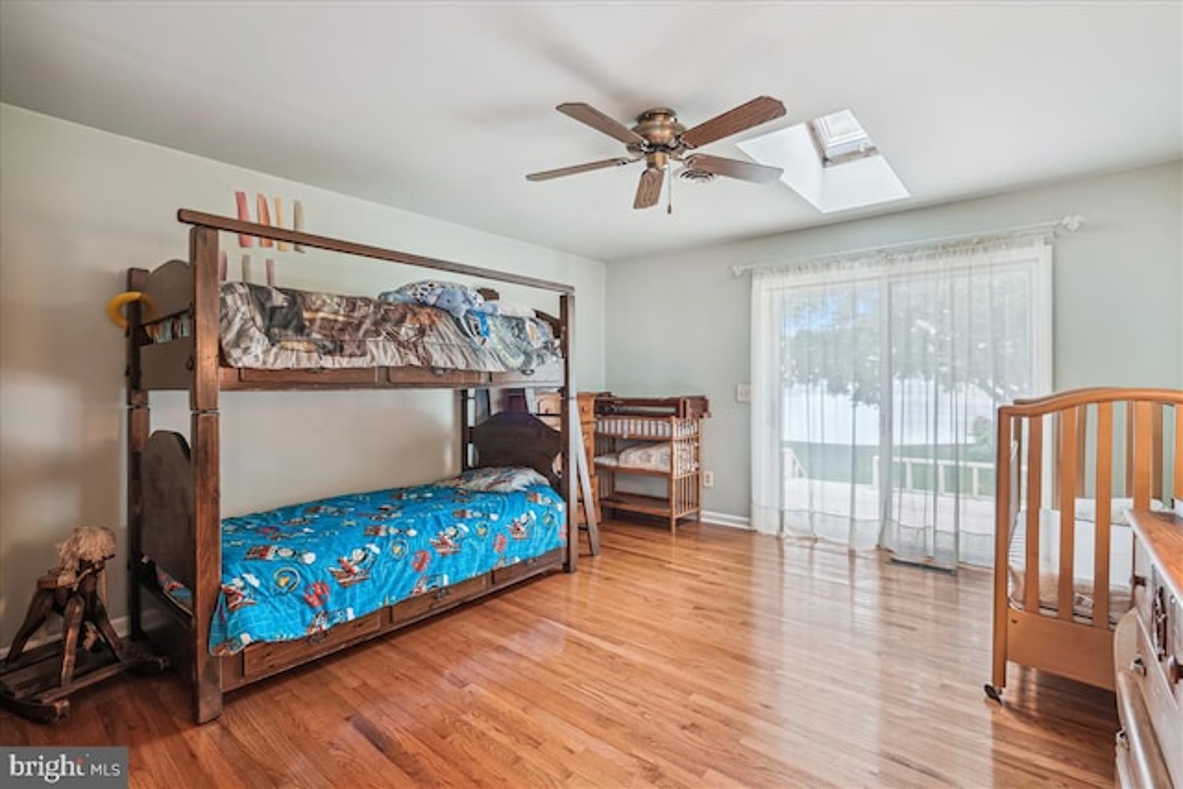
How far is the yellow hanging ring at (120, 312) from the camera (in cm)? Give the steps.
Opposite edges: (139, 291), (118, 328)
Physical size ≈ 19.4 cm
Size in pixels = sqrt((139 - 118)^2 + (328 - 291)^2) = 43 px
Focal length ≈ 540 px
Distance from the camera = focal length * physical size / size in pixels = 540 * 19.4 / 43 = 243.6 cm
